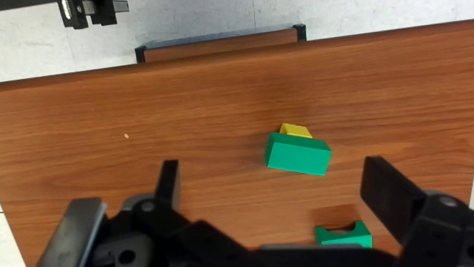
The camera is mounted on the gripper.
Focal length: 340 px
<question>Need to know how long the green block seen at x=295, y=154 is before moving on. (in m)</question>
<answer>0.064 m</answer>
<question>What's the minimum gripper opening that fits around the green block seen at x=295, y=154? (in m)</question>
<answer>0.036 m</answer>
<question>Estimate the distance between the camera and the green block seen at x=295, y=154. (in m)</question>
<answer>0.341 m</answer>
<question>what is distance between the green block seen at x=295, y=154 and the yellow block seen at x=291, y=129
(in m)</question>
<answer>0.043 m</answer>
